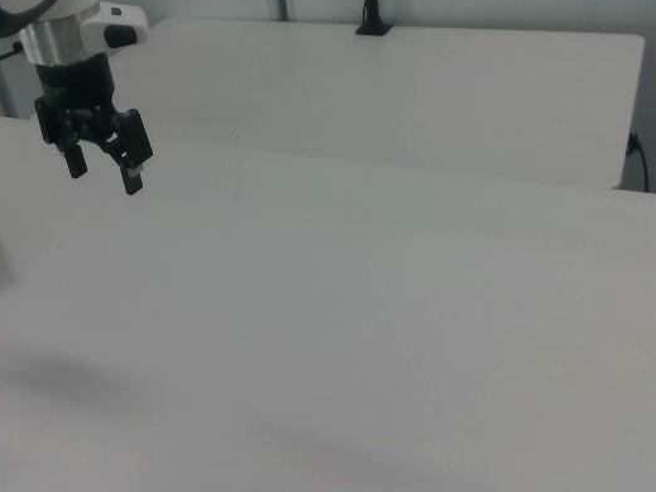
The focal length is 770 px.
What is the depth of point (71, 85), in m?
0.800
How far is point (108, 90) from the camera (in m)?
0.829
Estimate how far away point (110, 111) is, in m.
0.839
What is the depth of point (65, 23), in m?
0.760
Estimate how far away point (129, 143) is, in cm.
82.3
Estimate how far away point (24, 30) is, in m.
0.769
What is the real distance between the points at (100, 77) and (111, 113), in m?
0.042
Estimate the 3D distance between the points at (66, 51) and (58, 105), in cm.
6.8
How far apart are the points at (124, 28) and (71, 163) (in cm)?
20.6
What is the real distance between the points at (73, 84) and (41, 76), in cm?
3.9
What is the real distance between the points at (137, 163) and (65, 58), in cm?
13.5
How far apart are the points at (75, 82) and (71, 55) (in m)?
0.034
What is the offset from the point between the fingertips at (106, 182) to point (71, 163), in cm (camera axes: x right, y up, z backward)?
-4.3, 2.3, -0.6
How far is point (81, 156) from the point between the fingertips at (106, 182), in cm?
5.0
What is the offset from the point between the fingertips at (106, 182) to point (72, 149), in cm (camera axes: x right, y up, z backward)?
-4.1, 3.9, -0.4
